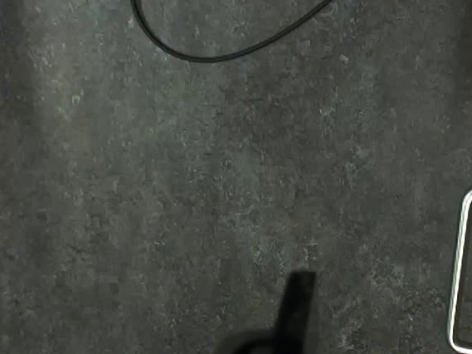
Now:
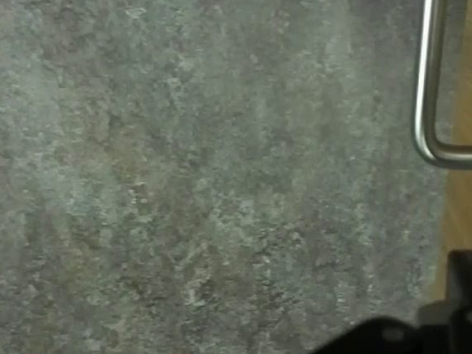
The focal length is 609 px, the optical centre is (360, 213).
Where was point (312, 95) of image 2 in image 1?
[464, 184]
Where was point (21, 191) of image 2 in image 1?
[221, 241]
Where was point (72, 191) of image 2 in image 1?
[259, 245]
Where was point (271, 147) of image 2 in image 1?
[424, 225]
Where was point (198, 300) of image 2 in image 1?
[349, 344]
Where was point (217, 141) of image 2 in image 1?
[380, 215]
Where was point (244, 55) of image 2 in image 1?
[410, 149]
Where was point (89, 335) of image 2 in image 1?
out of view
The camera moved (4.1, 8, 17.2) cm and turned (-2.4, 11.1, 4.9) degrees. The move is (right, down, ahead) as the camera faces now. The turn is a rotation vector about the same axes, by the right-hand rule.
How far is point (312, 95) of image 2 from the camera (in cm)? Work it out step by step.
Match in image 1: (464, 184)
Lens distortion: small
Without the rotation = (464, 184) rotated by (2.4, -11.1, -4.9) degrees = (341, 155)
Shift in y = 155 − 95 = 60 px
Pixels from centre = 155 − 213 = -58 px
Depth = (focal length × move down − pixels from centre × move ahead) ÷ shift = (609 × 8 − (-58) × 17.2) ÷ 60 = (4872 − (-997.6)) ÷ 60 = 5869.6 ÷ 60 = 97.8 cm
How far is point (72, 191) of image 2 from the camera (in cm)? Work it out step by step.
Match in image 1: (259, 245)
Lens distortion: small
Without the rotation = (259, 245) rotated by (2.4, -11.1, -4.9) degrees = (135, 235)
Shift in x = 135 − 72 = 63 px
Pixels from centre = 135 − 360 = -225 px
Depth = (focal length × move right − pixels from centre × move ahead) ÷ shift = (609 × 4.1 − (-225) × 17.2) ÷ 63 = (2496.9 − (-3870)) ÷ 63 = 6366.9 ÷ 63 = 101.1 cm
